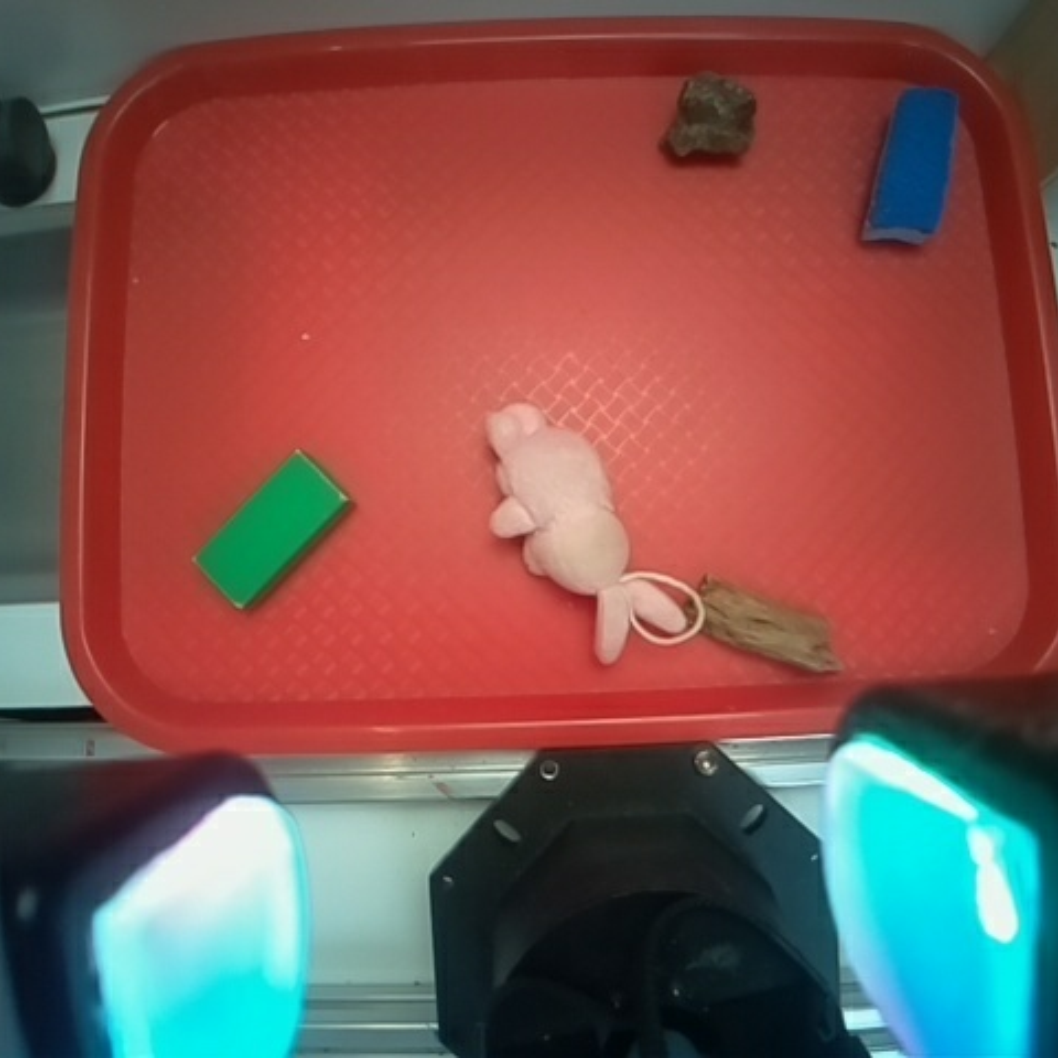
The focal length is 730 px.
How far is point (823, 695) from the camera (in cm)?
28.4
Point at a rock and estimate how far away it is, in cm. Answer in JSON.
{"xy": [710, 115], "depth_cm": 29.9}
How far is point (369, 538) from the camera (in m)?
0.295
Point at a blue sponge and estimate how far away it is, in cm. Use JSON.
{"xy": [913, 166], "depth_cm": 29.6}
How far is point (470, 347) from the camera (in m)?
0.302
